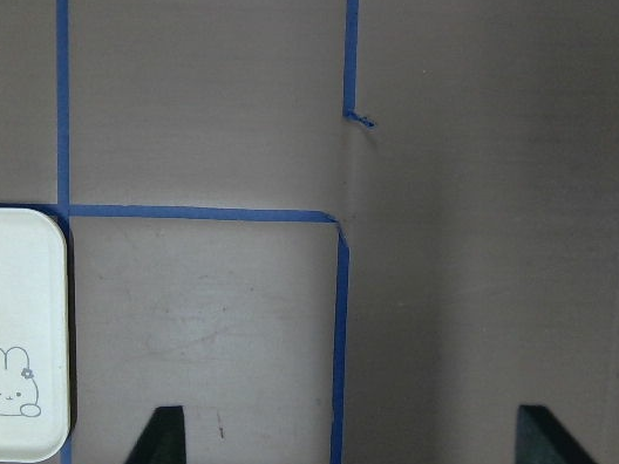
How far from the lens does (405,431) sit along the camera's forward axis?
484 millimetres

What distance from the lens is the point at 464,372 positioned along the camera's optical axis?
477mm

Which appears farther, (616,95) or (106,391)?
(106,391)

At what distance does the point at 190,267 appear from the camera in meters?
0.469

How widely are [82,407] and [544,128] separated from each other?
466 mm

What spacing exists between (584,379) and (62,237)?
0.466 m

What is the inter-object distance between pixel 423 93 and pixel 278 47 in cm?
12.7

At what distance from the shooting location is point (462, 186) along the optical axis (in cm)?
45.9

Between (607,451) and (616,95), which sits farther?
(607,451)

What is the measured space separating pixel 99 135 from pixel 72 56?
68 mm

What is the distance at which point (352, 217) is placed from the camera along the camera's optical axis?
463mm

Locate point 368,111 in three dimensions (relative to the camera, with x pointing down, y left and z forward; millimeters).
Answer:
(-101, -50, 453)

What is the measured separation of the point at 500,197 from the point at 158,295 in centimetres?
30.4

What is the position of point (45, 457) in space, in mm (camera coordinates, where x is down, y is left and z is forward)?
(198, 232, 481)

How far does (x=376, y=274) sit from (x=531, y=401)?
0.178m

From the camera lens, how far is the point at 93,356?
479 millimetres

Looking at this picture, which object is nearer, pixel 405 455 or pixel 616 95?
pixel 616 95

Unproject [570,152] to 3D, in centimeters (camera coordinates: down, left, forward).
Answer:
(-6.7, -22.0, 45.5)

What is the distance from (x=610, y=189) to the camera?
0.458m

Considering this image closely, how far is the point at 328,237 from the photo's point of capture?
465 millimetres

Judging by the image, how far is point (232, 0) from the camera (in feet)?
1.455
